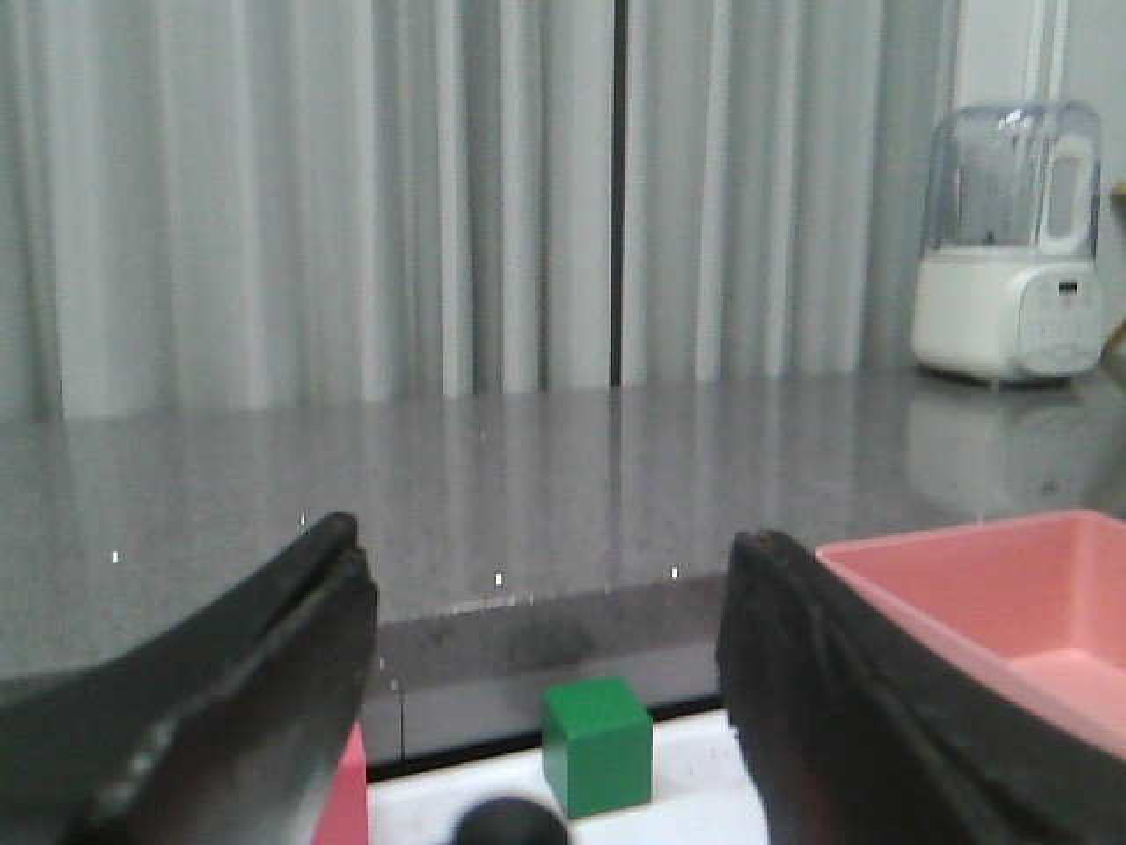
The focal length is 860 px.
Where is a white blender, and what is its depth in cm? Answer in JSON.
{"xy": [1010, 294], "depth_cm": 113.2}
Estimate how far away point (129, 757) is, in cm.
6.3
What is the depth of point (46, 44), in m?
0.93
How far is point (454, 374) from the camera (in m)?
1.14
